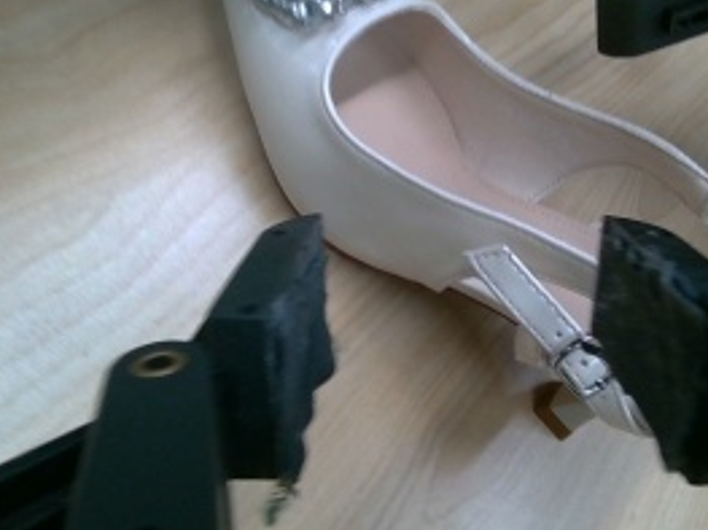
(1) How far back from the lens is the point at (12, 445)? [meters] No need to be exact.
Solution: 0.14 meters.
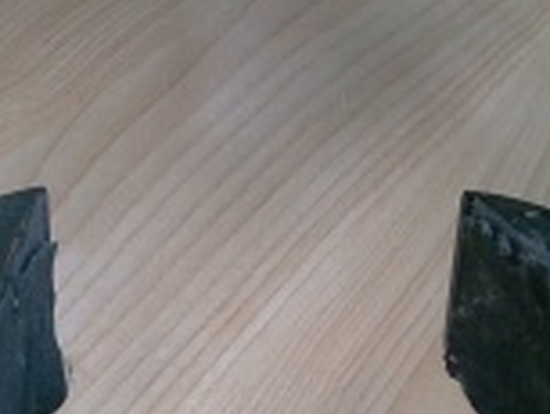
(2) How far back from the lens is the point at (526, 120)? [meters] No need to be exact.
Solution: 0.31 meters.
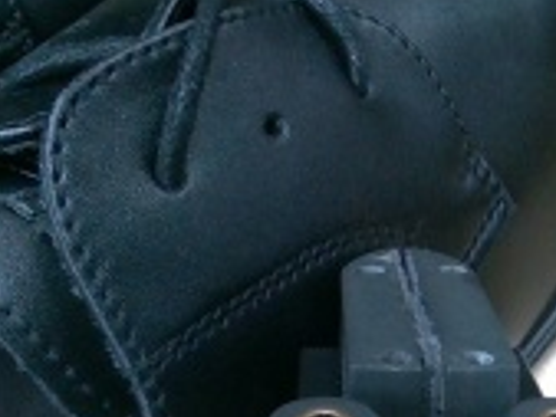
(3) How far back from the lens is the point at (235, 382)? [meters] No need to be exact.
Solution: 0.09 meters.
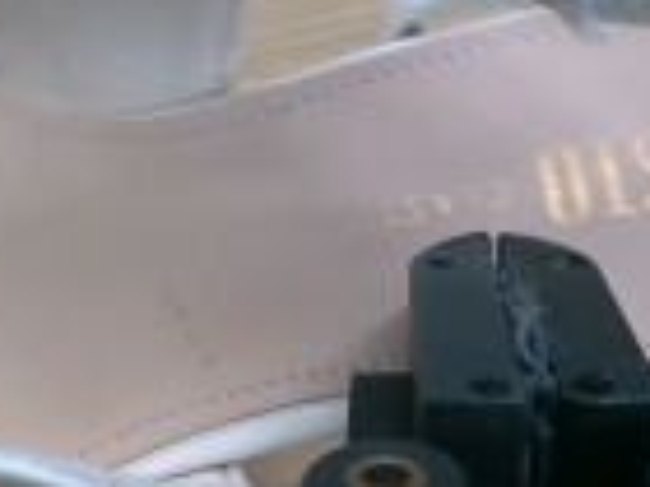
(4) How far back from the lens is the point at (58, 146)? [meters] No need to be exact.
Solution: 0.15 meters.
